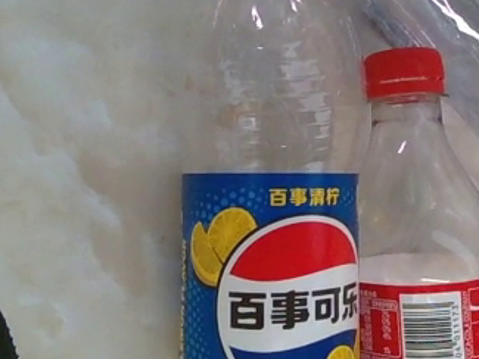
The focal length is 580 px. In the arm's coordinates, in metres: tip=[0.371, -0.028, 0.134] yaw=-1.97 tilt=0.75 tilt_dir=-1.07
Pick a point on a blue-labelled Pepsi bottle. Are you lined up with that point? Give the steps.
Blue-labelled Pepsi bottle: pixel (267, 308)
Going straight down, the gripper lands at: (119, 261)
Error right in the image ~ 0.028 m
Error up in the image ~ -0.009 m
Image right, in the arm's axes = (cos(yaw), sin(yaw)) = (cos(-1.97), sin(-1.97)) = (-0.389, -0.921)
Image up, in the arm's axes = (-sin(yaw), cos(yaw)) = (0.921, -0.389)
Move = error right * image right + error up * image up = 0.028 * (-0.389, -0.921) + (-0.009) * (0.921, -0.389) = (-0.019, -0.022) m
Goal = tip + move = (0.371, -0.028) + (-0.019, -0.022) = (0.352, -0.050) m
Length of the move = sqrt((-0.019)**2 + (-0.022)**2) = 0.029 m
Lined up (within 0.02 m)? 0.029 >= 0.02, so no
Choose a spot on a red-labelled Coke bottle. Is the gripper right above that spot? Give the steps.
Red-labelled Coke bottle: pixel (432, 337)
Going straight down, the gripper lands at: (119, 261)
Error right in the image ~ 0.085 m
Error up in the image ~ -0.023 m
Image right, in the arm's axes = (cos(yaw), sin(yaw)) = (cos(-1.97), sin(-1.97)) = (-0.389, -0.921)
Image up, in the arm's axes = (-sin(yaw), cos(yaw)) = (0.921, -0.389)
Move = error right * image right + error up * image up = 0.085 * (-0.389, -0.921) + (-0.023) * (0.921, -0.389) = (-0.054, -0.069) m
Goal = tip + move = (0.371, -0.028) + (-0.054, -0.069) = (0.317, -0.097) m
Length of the move = sqrt((-0.054)**2 + (-0.069)**2) = 0.088 m
Lined up (within 0.02 m)? 0.088 >= 0.02, so no
